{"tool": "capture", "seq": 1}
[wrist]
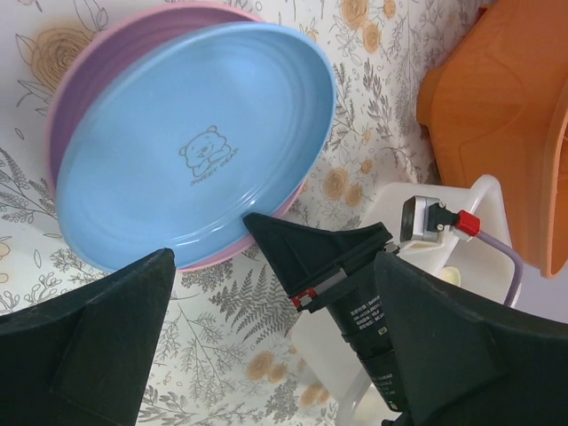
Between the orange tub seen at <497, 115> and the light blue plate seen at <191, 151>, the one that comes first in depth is the light blue plate.
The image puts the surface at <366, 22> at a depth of 35.6cm.
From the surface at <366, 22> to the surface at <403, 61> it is 8.1cm.
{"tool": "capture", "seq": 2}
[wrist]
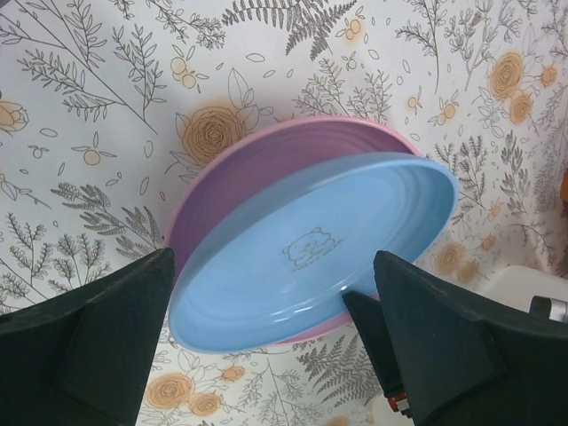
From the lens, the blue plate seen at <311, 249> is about 24.0cm away.
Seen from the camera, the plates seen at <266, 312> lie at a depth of 27.2cm.
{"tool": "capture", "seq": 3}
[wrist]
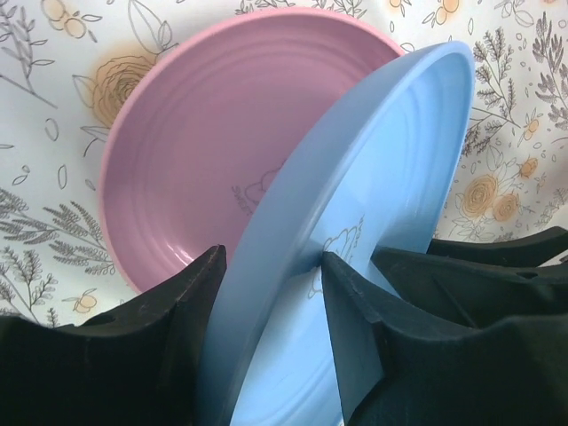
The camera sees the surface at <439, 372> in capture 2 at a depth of 9.0cm.
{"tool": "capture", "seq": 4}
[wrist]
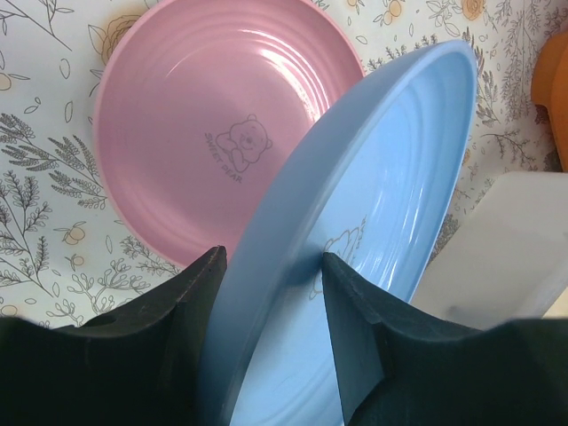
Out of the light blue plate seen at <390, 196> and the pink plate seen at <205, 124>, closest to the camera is the light blue plate.
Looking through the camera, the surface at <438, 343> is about 4.4cm away.
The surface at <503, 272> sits 30.3cm from the camera.
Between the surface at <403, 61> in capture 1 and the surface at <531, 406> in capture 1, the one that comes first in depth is the surface at <531, 406> in capture 1.
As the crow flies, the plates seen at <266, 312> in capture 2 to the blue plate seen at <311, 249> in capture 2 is 6.9cm.
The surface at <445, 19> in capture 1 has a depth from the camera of 43.5cm.
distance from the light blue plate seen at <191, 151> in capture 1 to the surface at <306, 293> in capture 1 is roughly 14.0cm
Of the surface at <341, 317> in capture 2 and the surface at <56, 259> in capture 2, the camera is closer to the surface at <56, 259> in capture 2.
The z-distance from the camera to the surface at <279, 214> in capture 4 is 9.2cm.
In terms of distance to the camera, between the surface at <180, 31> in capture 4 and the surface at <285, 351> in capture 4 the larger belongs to the surface at <180, 31> in capture 4.
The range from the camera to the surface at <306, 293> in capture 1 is 27.7cm.
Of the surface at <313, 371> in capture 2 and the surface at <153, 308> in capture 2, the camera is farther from the surface at <313, 371> in capture 2.
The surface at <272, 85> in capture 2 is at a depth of 23.5cm.
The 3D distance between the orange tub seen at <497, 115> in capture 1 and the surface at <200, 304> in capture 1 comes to 37.1cm.
